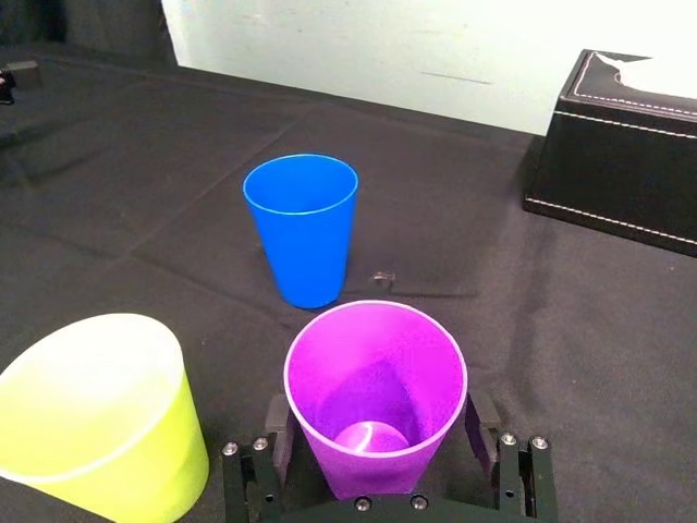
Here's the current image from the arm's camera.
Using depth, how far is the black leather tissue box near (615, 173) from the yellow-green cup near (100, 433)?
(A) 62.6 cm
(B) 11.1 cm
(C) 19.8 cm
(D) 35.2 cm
D

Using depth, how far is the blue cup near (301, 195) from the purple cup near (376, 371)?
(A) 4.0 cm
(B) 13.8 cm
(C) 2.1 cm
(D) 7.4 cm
B

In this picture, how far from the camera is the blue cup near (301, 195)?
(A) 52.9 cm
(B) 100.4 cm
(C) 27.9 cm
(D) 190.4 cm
C

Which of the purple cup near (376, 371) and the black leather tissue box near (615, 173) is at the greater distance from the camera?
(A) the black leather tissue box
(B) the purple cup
A

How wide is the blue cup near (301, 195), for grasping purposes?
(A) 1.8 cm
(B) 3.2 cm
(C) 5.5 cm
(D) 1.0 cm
C

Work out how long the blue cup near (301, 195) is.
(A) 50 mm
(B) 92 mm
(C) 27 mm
B

